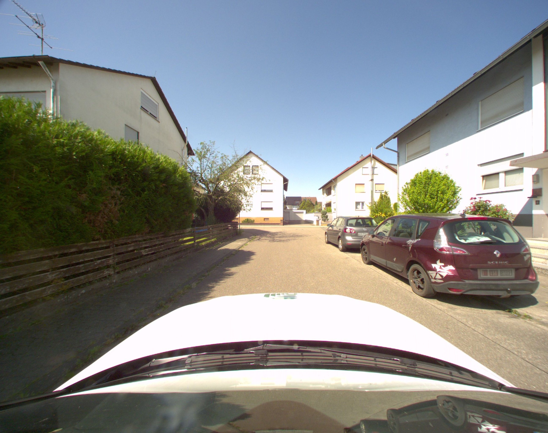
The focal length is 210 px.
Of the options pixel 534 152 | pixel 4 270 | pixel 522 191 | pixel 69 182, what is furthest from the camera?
pixel 522 191

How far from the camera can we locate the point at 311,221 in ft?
126

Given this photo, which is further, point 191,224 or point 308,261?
point 191,224

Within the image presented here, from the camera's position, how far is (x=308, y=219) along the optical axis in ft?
142

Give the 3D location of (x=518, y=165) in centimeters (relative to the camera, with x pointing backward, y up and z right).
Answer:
(-660, 160, 776)

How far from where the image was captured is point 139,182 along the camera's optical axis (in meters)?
4.98

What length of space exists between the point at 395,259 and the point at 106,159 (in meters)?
6.52

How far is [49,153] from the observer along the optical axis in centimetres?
299

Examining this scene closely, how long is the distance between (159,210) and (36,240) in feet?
8.68

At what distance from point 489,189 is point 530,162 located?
303 cm

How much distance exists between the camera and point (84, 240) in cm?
372

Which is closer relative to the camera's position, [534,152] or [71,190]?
[71,190]

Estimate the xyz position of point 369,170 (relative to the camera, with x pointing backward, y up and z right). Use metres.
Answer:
(-31.57, 6.81, 14.08)

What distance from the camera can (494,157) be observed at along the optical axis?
853 centimetres

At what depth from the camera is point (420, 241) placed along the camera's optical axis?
407cm

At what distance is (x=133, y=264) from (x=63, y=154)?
290 centimetres

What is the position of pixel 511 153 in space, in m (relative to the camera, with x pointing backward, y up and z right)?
(-7.89, 2.36, 8.98)

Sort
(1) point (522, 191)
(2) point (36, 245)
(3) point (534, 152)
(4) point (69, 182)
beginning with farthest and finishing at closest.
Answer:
(1) point (522, 191), (3) point (534, 152), (4) point (69, 182), (2) point (36, 245)

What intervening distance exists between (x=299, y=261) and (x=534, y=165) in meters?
8.04

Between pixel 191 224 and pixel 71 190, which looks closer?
pixel 71 190

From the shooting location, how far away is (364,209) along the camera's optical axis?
31.2 metres

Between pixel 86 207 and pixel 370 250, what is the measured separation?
693cm

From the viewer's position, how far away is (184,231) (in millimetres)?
7797
